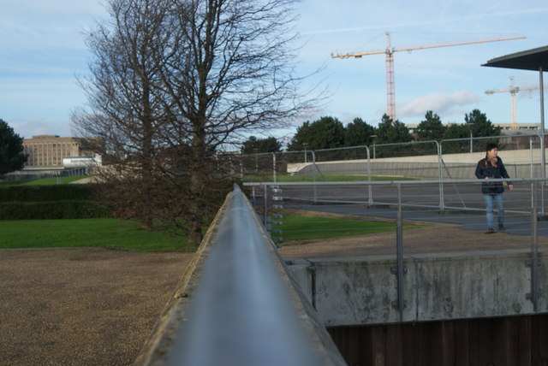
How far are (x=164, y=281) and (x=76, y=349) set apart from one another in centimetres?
310

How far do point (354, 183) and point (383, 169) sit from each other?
953cm

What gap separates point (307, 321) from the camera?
1.02 metres

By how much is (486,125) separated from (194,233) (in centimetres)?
6367

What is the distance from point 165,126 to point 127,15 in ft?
13.3

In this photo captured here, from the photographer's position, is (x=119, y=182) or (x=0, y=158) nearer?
(x=119, y=182)

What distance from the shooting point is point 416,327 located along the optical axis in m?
7.49

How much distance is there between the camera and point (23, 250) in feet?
38.2

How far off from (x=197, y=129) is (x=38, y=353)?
7592 mm

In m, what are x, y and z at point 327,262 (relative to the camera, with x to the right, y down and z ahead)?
(0.68, 1.02, 6.88)

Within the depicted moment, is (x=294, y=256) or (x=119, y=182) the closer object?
(x=294, y=256)

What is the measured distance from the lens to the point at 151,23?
41.2 ft

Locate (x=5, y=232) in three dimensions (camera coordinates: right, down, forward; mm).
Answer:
(-8306, 1524, 16672)

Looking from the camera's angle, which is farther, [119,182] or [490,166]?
[119,182]

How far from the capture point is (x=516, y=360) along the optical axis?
299 inches

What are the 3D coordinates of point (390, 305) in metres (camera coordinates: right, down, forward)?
(1.51, 1.60, 7.02)

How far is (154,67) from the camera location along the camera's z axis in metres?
12.1

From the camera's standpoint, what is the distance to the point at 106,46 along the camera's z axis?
15305 millimetres

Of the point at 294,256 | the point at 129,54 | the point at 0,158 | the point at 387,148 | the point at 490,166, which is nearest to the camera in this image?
the point at 294,256

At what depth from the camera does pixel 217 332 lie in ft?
2.57

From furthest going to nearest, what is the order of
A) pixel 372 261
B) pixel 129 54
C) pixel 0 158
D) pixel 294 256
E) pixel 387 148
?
pixel 0 158 → pixel 387 148 → pixel 129 54 → pixel 294 256 → pixel 372 261

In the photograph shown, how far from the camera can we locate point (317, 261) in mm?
6902

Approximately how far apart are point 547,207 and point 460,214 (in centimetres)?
218
